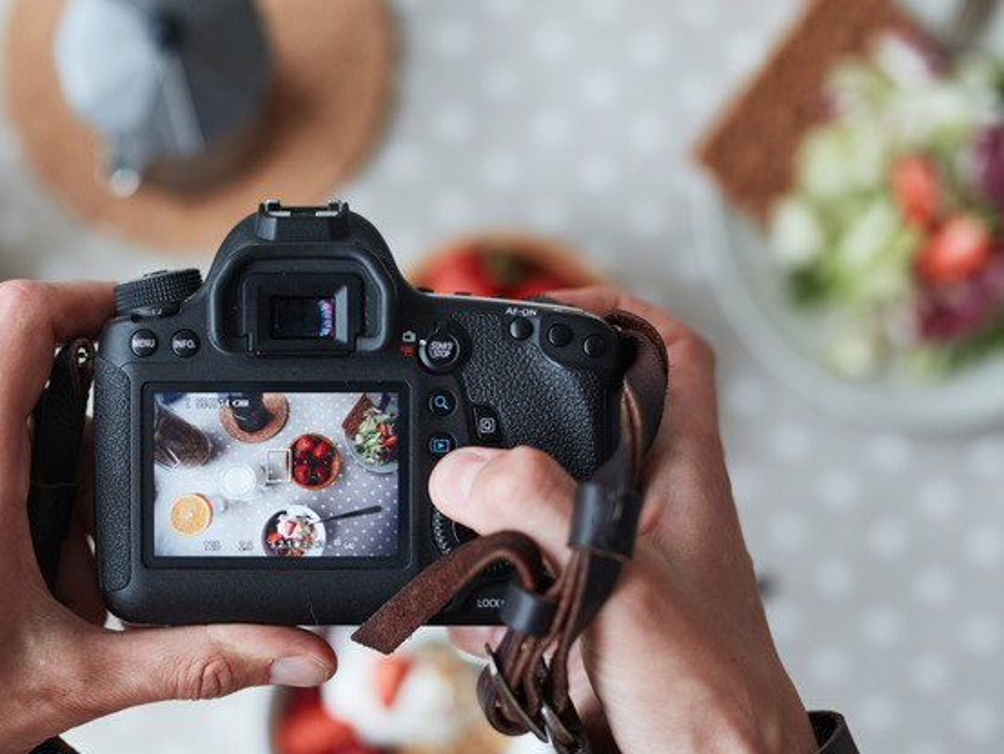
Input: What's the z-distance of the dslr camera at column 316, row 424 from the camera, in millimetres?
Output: Looks like 458mm.
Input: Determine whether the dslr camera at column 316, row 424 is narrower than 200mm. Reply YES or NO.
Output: YES
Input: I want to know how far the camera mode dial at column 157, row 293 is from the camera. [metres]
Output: I'd estimate 0.457m.
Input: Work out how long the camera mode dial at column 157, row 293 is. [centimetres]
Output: Looks like 2.4cm.
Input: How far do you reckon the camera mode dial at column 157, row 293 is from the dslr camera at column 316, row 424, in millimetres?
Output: 56mm or so.
